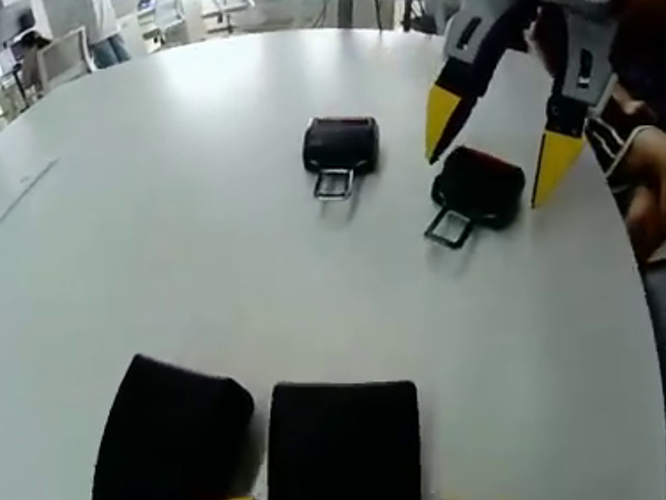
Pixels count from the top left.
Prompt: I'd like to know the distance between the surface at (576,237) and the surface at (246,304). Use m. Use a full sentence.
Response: Measured point to point, the surface at (576,237) and the surface at (246,304) are 0.20 m apart.

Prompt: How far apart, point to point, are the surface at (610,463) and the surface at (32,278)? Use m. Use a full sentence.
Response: The surface at (610,463) and the surface at (32,278) sit about 0.36 m from each other.

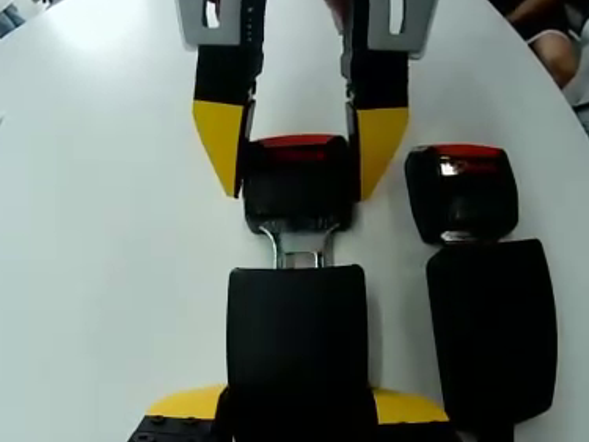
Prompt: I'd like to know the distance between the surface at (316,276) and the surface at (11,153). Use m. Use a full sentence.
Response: Measured point to point, the surface at (316,276) and the surface at (11,153) are 0.29 m apart.

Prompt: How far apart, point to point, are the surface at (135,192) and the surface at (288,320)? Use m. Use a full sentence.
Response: The surface at (135,192) and the surface at (288,320) sit about 0.13 m from each other.

